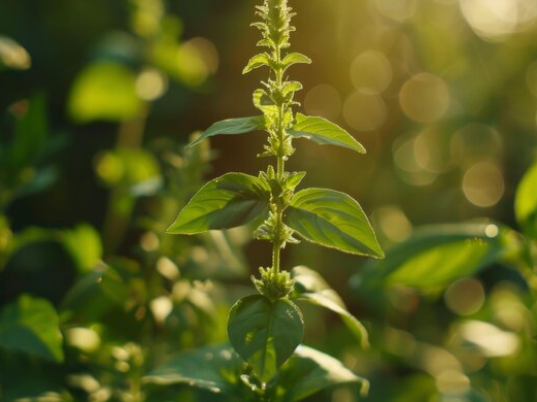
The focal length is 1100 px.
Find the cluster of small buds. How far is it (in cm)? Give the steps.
Pixel: (273, 283)
Edges: (252, 278), (292, 287)
Size in pixels = sqrt((292 - 252)^2 + (287 - 278)^2) = 41 px
Real size: about 1.7 cm
Distance from the camera = focal length * real size / size in pixels = 1100 * 1.7 / 41 = 45.6 cm
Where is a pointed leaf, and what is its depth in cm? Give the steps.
Pixel: (439, 256)
Edges: (353, 280), (513, 235)
Size in pixels = sqrt((513 - 353)^2 + (280 - 235)^2) = 166 px
Real size: about 8.8 cm
Distance from the camera = focal length * real size / size in pixels = 1100 * 8.8 / 166 = 58.3 cm
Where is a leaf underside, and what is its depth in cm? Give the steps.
Pixel: (223, 204)
Edges: (167, 229), (267, 187)
Size in pixels = sqrt((267 - 167)^2 + (229 - 187)^2) = 108 px
Real size: about 4.5 cm
Distance from the camera = focal length * real size / size in pixels = 1100 * 4.5 / 108 = 45.8 cm
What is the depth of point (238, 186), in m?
0.463
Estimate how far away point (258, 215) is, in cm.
45.6
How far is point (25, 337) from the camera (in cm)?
53.1
